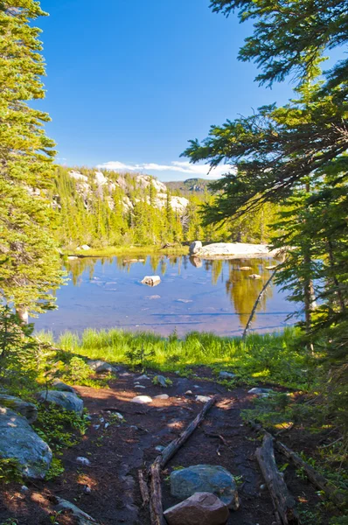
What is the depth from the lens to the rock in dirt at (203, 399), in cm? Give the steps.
Opposite edges: (195, 396), (211, 398)
True span parallel to the image plane ≈ 33.4 cm
Span in pixels = √((211 − 195)² + (398 − 396)²) = 16 px
Focal length ≈ 330 px
Distance = focal length × true span ÷ span in pixels = 330 × 33.4 ÷ 16 = 688.9 cm
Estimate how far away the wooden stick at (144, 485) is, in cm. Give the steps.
Opposite edges: (140, 469), (147, 505)
True span parallel to the image plane ≈ 38.9 cm
Span in pixels = √((147 − 140)² + (505 − 469)²) = 37 px
Distance = focal length × true span ÷ span in pixels = 330 × 38.9 ÷ 37 = 346.9 cm
